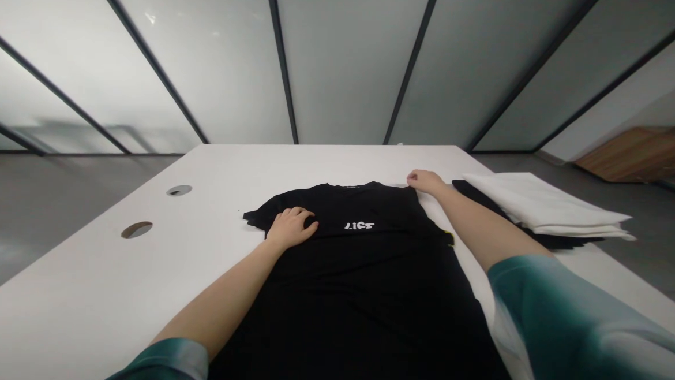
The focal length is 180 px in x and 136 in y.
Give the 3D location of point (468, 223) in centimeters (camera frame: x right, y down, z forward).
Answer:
(23.7, 8.2, 34.0)

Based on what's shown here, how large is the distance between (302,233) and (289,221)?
0.045 m

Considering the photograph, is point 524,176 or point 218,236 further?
point 524,176

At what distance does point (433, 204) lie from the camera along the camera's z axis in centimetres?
50.6

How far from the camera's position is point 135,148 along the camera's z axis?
83.33 inches

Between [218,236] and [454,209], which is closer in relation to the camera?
[454,209]

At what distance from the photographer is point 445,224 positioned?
1.471 ft

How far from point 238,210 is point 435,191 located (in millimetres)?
521

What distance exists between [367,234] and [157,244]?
1.637 feet

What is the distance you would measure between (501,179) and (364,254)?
1.474 ft

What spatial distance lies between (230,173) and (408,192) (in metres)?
0.599

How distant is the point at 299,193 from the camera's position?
1.789ft

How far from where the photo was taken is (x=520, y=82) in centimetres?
160.8

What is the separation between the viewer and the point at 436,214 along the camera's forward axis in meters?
0.480

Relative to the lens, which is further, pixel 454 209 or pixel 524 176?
pixel 524 176

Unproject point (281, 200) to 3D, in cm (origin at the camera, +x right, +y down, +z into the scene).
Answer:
(-16.6, 4.0, 51.4)

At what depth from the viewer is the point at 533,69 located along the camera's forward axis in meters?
1.532

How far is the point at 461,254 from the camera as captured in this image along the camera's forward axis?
395 mm

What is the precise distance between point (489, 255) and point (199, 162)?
920 millimetres

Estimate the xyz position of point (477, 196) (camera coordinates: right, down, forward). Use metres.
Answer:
(0.393, 0.025, 0.527)

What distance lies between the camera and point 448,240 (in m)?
0.421
